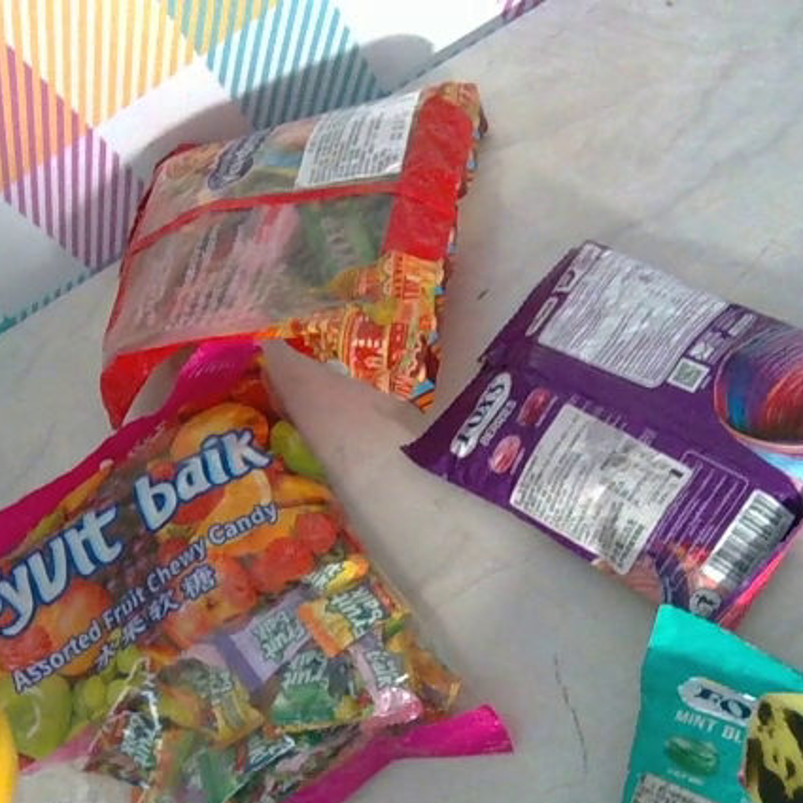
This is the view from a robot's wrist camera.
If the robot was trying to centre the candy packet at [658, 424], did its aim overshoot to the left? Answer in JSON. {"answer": "yes"}
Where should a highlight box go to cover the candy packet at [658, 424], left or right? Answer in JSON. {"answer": "right"}
